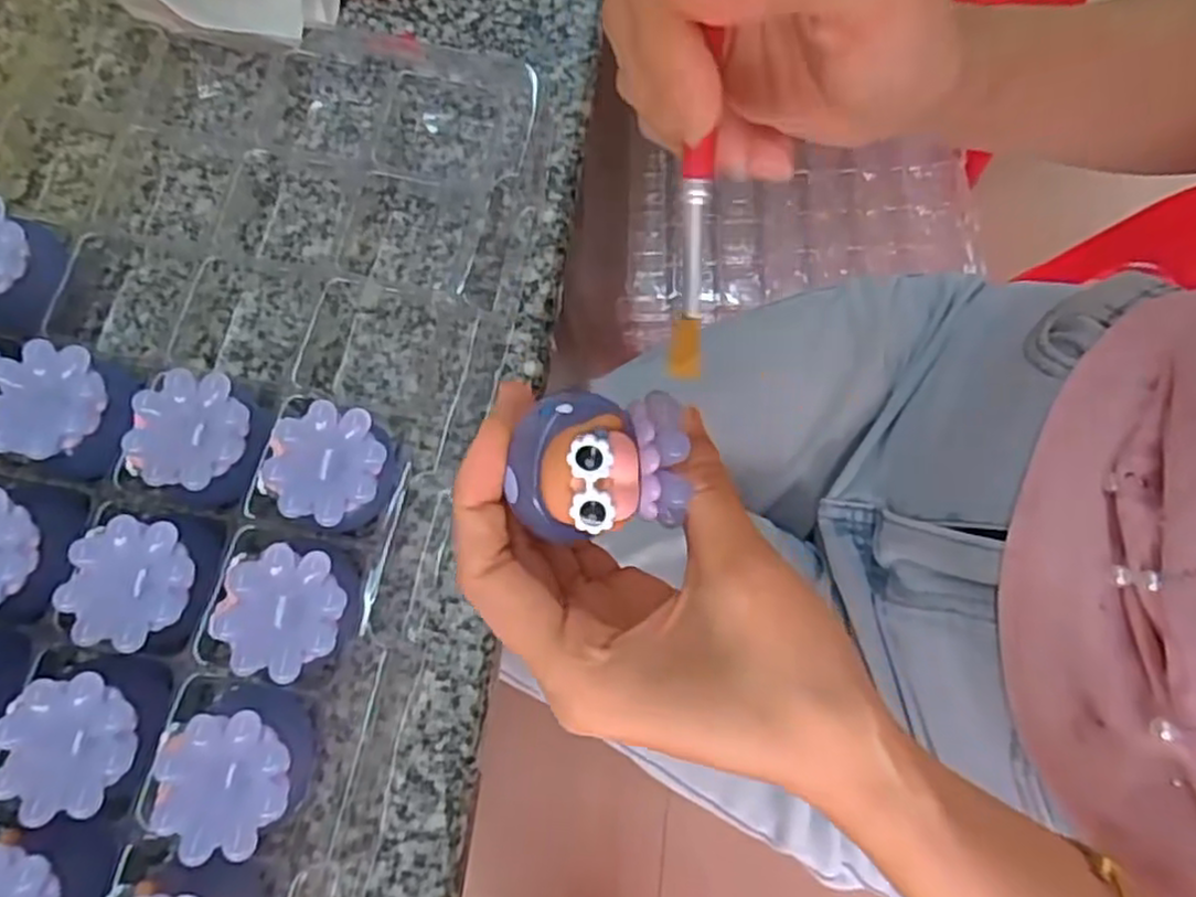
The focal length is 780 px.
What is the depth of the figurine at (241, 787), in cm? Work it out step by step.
Edges: (232, 684), (232, 862)
True span ~ 5.5 cm
Span in the image = 862 - 684 = 178 px
Depth = focal length * true span / span in the image = 780 * 5.5 / 178 = 24.1 cm
